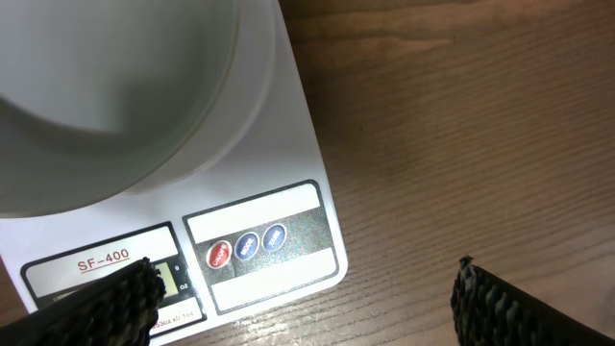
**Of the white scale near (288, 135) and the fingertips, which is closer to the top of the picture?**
The white scale near (288, 135)

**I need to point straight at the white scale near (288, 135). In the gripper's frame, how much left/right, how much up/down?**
1.0 cm left; 2.1 cm up

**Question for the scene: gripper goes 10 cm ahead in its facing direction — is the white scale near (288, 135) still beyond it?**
No

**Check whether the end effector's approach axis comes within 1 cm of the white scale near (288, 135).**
No

